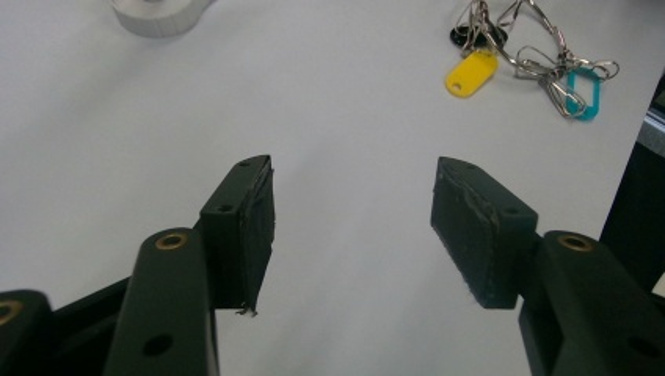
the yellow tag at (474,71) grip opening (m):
0.02
